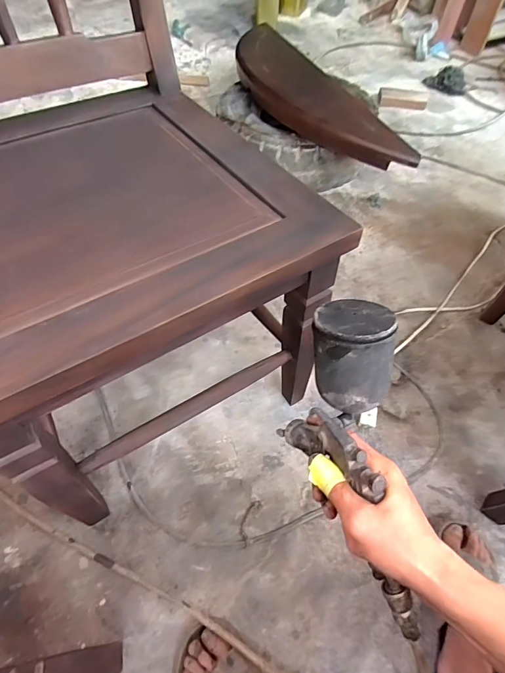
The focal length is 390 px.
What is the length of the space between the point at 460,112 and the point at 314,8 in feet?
3.789

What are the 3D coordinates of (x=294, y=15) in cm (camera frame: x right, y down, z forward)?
(22.9, -176.9, 213.3)

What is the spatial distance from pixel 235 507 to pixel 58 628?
321mm

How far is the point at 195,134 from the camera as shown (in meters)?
0.561

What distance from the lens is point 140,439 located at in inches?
22.32

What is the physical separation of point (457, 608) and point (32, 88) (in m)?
0.780

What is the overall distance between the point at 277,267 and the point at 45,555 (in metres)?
0.624

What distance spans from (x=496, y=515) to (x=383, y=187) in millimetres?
1037

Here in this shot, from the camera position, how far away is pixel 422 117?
1643 millimetres

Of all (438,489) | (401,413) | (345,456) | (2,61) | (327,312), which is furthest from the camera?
(401,413)

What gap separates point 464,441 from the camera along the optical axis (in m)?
0.793

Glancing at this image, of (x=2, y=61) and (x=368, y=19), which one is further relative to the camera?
(x=368, y=19)

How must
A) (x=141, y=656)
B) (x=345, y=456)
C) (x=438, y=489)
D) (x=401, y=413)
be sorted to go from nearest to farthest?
(x=345, y=456) → (x=141, y=656) → (x=438, y=489) → (x=401, y=413)

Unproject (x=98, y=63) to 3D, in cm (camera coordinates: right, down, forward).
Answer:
(-23.5, -41.4, 58.9)

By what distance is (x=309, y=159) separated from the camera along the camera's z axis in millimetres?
1152

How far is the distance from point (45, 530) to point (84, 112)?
692 mm

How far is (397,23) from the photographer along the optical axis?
6.977 feet

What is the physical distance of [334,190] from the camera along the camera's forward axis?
129.9 centimetres

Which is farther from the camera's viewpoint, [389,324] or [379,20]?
[379,20]

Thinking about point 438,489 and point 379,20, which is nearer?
point 438,489

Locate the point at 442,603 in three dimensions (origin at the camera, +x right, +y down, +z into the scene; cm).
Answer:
(14.2, 19.9, 28.9)

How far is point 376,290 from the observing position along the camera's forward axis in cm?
104.0

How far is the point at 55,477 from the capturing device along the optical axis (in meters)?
0.482
